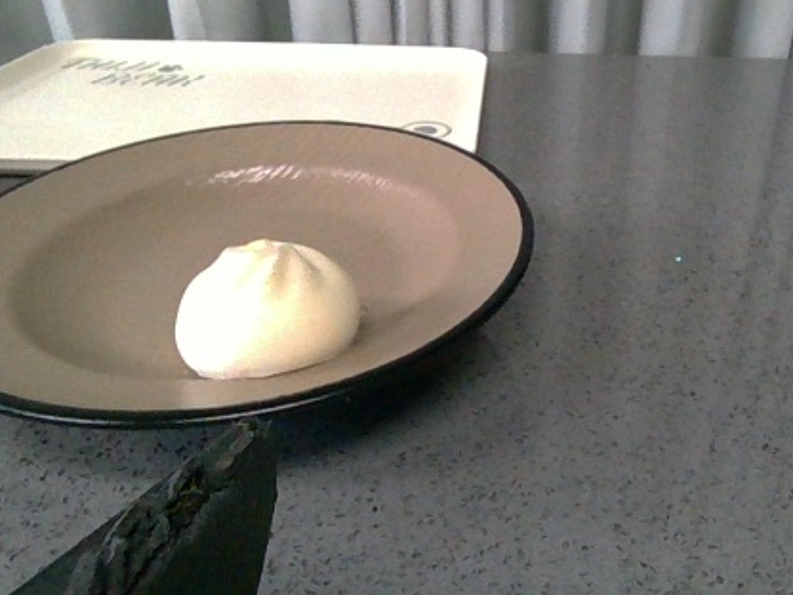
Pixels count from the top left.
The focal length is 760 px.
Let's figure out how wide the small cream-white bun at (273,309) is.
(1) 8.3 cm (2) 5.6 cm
(2) 5.6 cm
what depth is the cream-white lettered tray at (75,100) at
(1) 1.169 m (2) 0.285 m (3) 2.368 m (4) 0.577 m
(4) 0.577 m
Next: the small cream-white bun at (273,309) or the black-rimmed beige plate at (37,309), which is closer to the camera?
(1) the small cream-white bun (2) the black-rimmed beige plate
(1) the small cream-white bun
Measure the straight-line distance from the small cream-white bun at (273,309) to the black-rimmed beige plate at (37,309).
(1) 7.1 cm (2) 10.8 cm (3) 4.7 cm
(2) 10.8 cm
